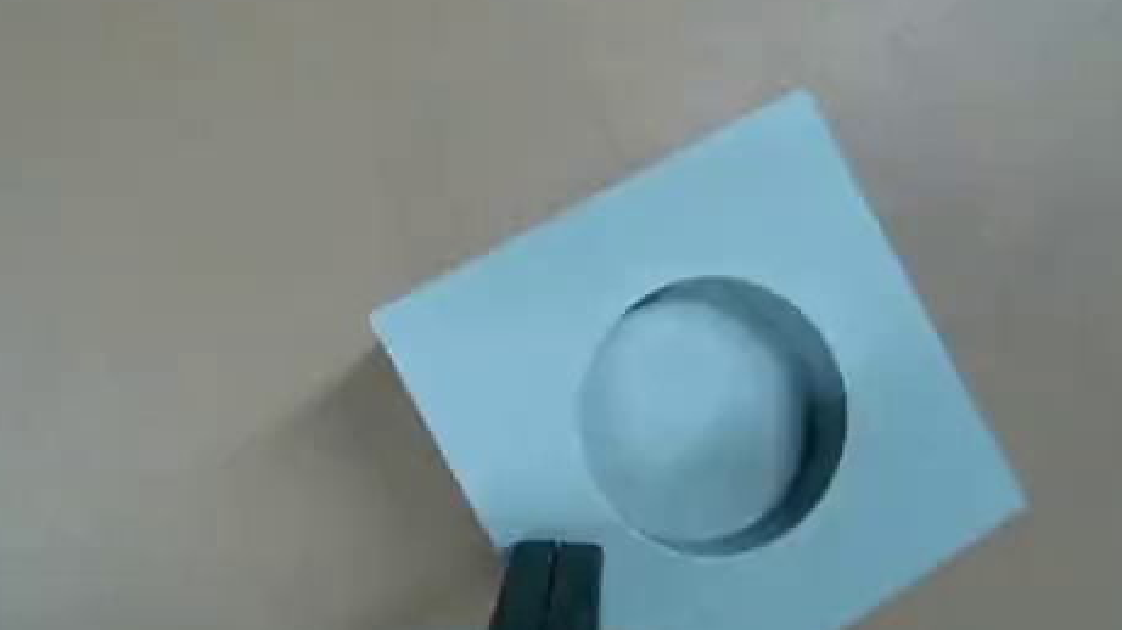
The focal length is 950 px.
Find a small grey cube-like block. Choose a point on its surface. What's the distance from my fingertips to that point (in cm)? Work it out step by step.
Where the fingertips would meet: pixel (560, 594), depth ≈ 15.6 cm
Small grey cube-like block: pixel (755, 227), depth ≈ 17.2 cm
Ahead = object depth - fingertip depth = 17.2 - 15.6 = 1.6 cm
Right of the fingertips ≈ 3.5 cm
Down from the fingertips ≈ -6.2 cm
Distance = sqrt(ahead^2 + right^2 + down^2) = sqrt(1.6^2 + 3.5^2 + (-6.2)^2) = 7.3 cm
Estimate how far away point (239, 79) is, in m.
0.237
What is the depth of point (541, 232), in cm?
16.5
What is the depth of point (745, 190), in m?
0.173
